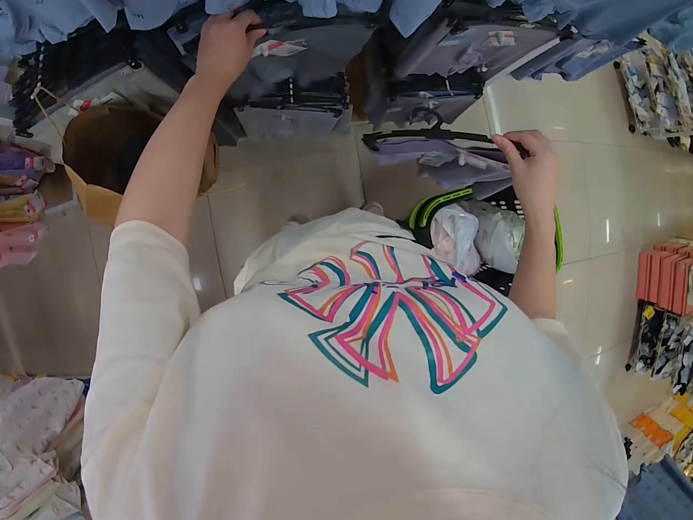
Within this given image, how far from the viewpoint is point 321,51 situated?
0.482 meters

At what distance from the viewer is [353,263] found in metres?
0.309

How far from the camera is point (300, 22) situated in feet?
1.210

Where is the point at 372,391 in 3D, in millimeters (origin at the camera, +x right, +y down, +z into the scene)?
(15, 70, 170)

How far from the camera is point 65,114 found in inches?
14.19

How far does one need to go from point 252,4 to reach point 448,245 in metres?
0.809

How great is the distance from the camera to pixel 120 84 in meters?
0.382

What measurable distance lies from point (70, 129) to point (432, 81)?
811mm

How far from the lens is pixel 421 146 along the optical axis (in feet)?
1.658

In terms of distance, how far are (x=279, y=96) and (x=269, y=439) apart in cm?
84.1

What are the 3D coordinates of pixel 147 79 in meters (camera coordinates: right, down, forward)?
(-0.306, -0.294, 0.405)

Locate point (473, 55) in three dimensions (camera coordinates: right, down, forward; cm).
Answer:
(27.4, -41.8, 56.2)

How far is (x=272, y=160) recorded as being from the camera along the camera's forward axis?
1.186 meters

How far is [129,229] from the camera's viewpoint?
0.727 ft

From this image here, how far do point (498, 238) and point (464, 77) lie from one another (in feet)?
1.613

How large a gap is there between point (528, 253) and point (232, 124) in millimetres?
918

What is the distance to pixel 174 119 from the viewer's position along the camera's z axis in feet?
0.904
